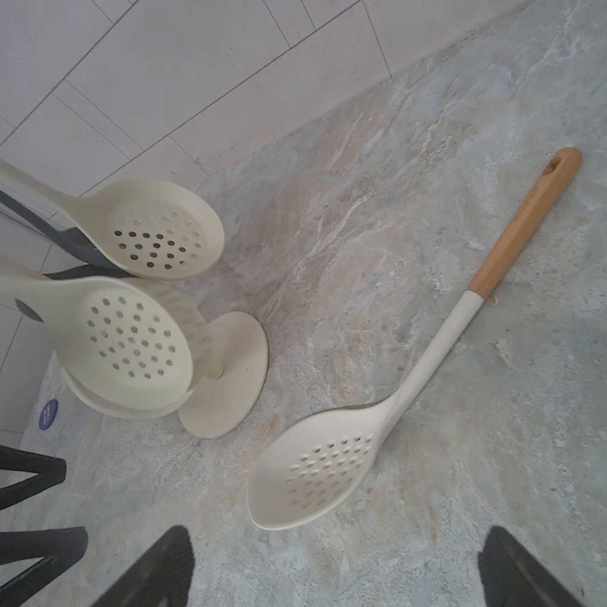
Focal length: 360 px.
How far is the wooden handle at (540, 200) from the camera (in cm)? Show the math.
Actual size: about 12.7 cm
Edges: (479, 294), (575, 148)
Size in the image = sqrt((575 - 479)^2 + (294 - 148)^2) = 175 px
Distance = focal length * actual size / size in the image = 360 * 12.7 / 175 = 26.1 cm
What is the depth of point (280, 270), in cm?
42.5
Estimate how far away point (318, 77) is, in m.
0.461
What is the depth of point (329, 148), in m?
0.454
